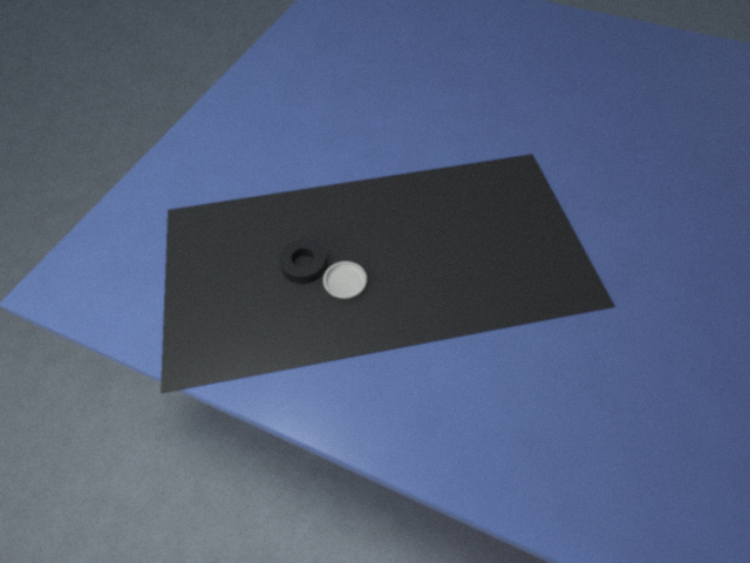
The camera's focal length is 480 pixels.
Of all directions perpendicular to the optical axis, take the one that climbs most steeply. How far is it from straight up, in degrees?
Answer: Around 57 degrees
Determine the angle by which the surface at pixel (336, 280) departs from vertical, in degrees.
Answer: Around 90 degrees
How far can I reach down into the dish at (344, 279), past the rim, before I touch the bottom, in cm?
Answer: Around 0.7 cm
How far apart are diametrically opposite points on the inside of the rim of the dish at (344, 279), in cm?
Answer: Around 5.4 cm
